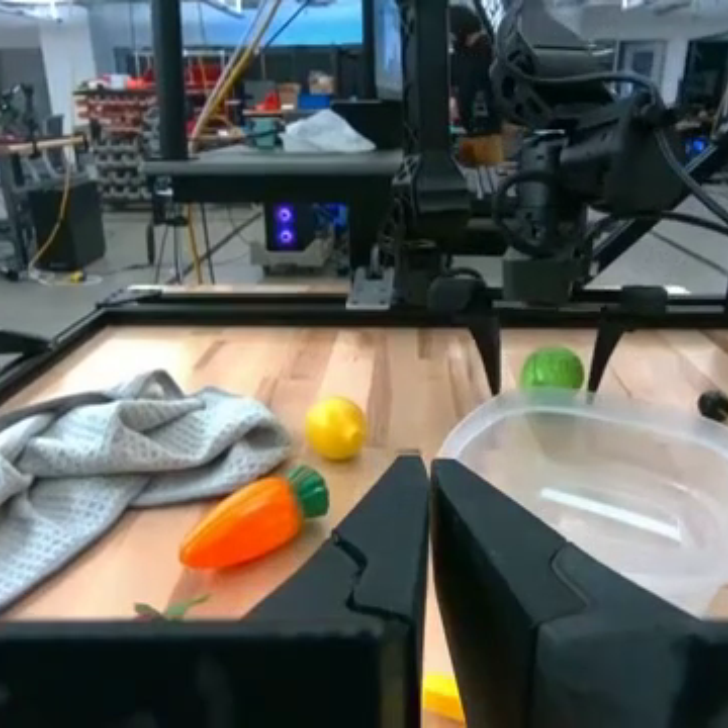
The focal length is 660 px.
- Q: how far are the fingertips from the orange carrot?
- 26.7 cm.
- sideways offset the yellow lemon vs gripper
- 3.4 cm left.
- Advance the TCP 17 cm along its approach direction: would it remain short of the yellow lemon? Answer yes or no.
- Yes.
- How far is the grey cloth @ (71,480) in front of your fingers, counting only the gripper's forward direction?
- 27.8 cm.
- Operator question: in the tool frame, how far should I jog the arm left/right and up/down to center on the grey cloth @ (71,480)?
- 20.4 cm left, then 15.7 cm down.
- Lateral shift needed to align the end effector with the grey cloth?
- 20.4 cm left.
